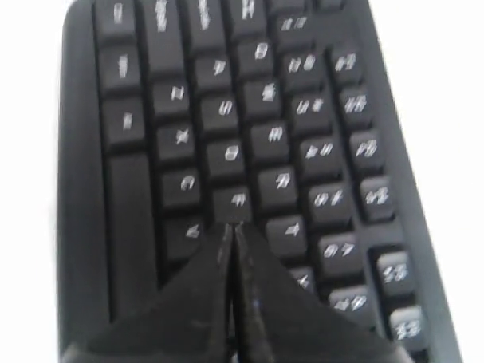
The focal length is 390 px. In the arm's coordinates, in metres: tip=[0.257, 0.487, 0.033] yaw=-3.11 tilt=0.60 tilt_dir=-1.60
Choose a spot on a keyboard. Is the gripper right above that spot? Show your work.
Keyboard: at (128, 226)
Going straight down, the gripper lands at: (228, 271)
Offset right in the picture ≈ -0.038 m
Offset up in the picture ≈ 0.015 m
Picture right, in the arm's axes = (cos(yaw), sin(yaw)) = (cos(-3.11), sin(-3.11)) = (-1.000, -0.032)
Picture up, in the arm's axes = (-sin(yaw), cos(yaw)) = (0.032, -1.000)
Move = offset right × picture right + offset up × picture up = -0.038 × (-1.000, -0.032) + 0.015 × (0.032, -1.000) = (0.038, -0.014) m
Goal = tip + move = (0.257, 0.487) + (0.038, -0.014) = (0.295, 0.473) m
Distance to move = √(0.038² + (-0.014)²) = 0.040 m
Lined up (within 0.02 m)? 0.040 ≥ 0.02, so no
